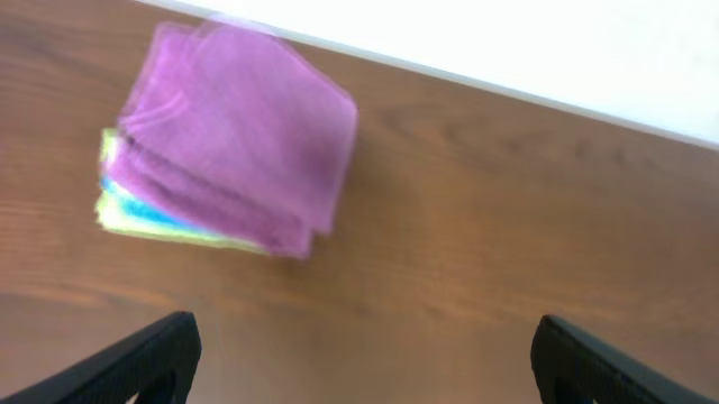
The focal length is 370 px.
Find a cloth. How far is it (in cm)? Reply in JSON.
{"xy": [238, 119], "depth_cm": 26.1}
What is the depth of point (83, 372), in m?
0.063
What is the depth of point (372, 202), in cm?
42.7
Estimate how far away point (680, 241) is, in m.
0.584
